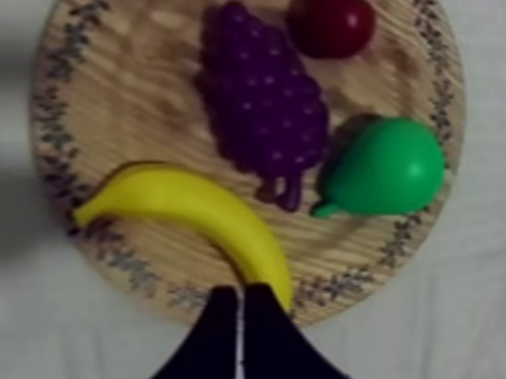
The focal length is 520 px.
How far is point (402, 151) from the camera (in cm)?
33.1
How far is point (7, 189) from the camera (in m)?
0.33
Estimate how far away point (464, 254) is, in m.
0.42
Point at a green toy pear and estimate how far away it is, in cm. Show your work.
Location: (385, 165)
Edges: (377, 117), (378, 215)
Size in the image = sqrt((378 - 377)^2 + (215 - 117)^2) = 98 px
Actual size: about 6.7 cm
Distance = focal length * actual size / size in the image = 520 * 6.7 / 98 = 35.6 cm
